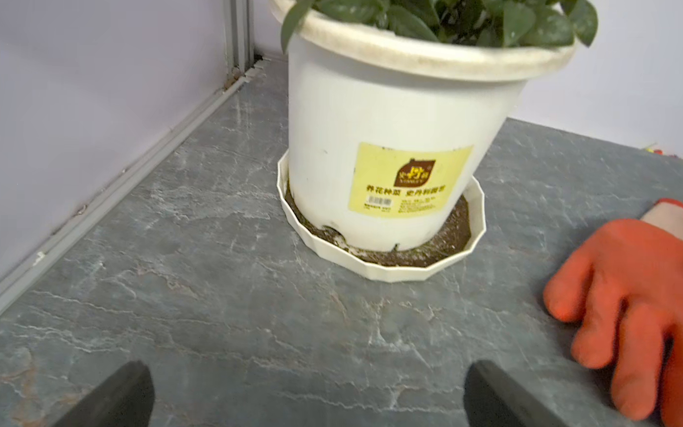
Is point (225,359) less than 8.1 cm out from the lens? no
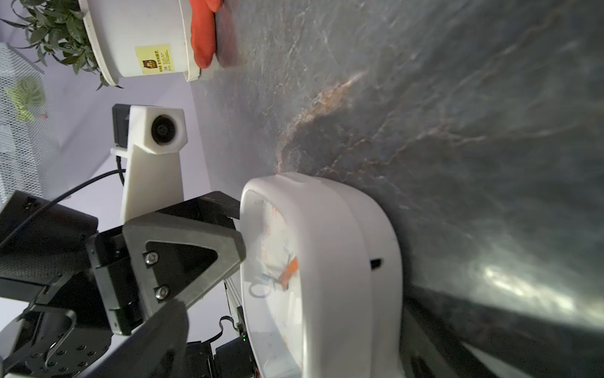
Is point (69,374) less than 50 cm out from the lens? yes
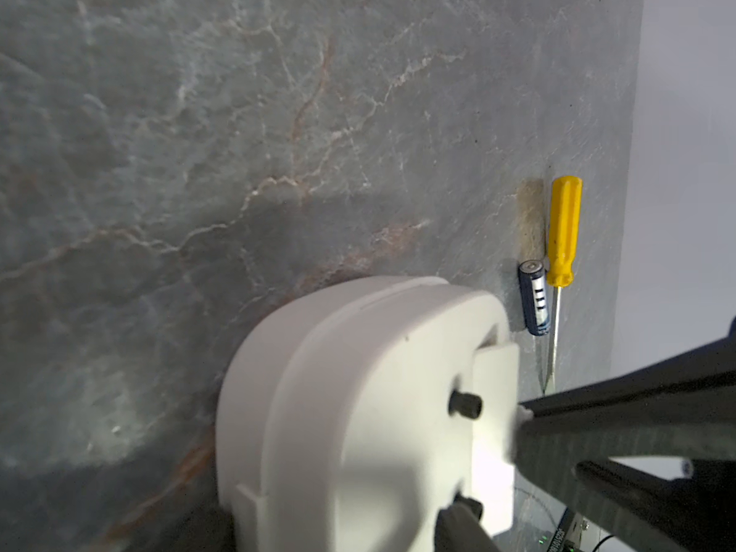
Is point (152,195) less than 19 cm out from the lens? yes
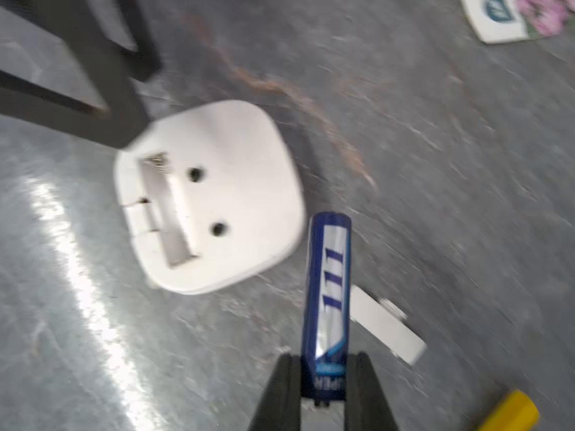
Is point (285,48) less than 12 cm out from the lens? no
